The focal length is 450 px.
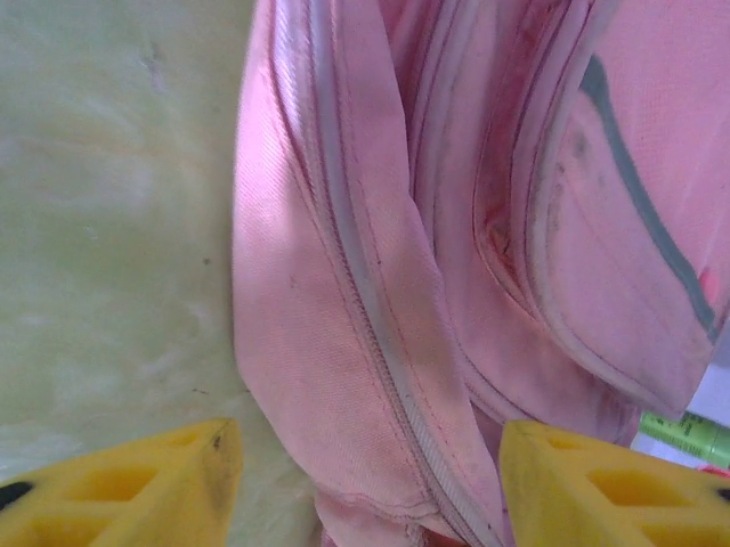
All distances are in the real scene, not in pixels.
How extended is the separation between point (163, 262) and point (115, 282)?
0.01 m

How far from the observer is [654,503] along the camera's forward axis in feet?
0.22

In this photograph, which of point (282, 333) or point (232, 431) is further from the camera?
point (282, 333)

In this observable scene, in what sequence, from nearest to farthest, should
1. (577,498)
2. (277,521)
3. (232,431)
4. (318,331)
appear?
(577,498) → (232,431) → (318,331) → (277,521)

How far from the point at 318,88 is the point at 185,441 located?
0.241ft

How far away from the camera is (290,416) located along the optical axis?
13.5 cm

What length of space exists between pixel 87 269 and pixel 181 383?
0.141ft

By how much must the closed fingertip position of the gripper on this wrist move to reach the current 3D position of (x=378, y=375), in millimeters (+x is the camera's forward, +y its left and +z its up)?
(16, -2, 4)

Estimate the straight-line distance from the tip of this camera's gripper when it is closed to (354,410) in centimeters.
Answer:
2.7

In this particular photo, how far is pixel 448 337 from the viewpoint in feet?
0.35

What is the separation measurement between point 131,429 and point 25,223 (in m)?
0.06

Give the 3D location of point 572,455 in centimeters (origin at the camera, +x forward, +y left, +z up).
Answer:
(7.3, -3.4, -3.0)

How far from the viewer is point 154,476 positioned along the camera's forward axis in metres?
0.07

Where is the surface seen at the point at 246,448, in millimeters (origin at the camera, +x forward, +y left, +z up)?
(152, 40, -60)

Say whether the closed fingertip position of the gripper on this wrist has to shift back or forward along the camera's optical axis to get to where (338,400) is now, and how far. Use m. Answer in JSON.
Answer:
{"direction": "forward", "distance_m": 0.027}

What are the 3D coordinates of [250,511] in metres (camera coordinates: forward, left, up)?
(0.160, 0.041, -0.086)

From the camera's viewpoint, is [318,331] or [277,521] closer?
[318,331]

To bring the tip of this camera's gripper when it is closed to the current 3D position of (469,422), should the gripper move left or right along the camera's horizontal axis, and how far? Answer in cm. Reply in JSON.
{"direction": "right", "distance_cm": 2.6}

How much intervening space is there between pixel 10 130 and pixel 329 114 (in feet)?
0.21

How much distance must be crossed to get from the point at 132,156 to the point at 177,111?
0.052ft

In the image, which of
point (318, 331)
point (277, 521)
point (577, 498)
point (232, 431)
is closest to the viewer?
point (577, 498)

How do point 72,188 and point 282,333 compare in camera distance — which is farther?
point 282,333

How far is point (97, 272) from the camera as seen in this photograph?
0.11 m

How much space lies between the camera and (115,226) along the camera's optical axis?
108 mm

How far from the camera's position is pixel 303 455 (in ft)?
0.46

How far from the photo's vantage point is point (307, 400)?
0.13 meters

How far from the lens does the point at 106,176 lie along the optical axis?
0.340 ft
